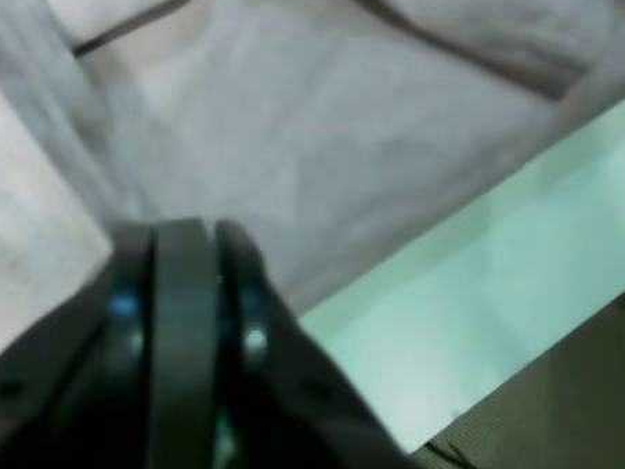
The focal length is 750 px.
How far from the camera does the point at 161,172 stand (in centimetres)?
16.7

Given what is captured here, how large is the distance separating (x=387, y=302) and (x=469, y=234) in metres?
0.027

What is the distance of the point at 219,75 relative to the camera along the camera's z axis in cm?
17.1

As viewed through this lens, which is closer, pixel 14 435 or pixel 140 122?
pixel 14 435

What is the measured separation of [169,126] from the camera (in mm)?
167

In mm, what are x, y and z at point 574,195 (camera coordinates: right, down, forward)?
(67, -9, 213)

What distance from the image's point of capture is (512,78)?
0.197 m

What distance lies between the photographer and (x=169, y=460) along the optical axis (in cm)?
9.0

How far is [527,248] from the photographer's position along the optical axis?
0.210 m

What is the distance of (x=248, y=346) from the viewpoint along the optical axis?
0.090 metres

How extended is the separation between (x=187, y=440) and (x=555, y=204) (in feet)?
0.482

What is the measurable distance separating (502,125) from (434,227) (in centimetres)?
2.9

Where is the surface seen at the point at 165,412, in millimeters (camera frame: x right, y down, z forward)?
(-18, 22, 89)

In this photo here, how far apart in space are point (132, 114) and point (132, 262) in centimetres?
7.3

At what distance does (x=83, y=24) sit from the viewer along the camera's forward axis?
0.156m

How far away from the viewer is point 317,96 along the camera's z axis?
0.585 ft

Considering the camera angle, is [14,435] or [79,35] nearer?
[14,435]

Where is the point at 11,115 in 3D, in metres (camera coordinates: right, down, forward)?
(-0.061, -0.025, 0.149)

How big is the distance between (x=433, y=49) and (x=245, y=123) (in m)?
0.049

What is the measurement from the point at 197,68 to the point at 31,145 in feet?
0.135
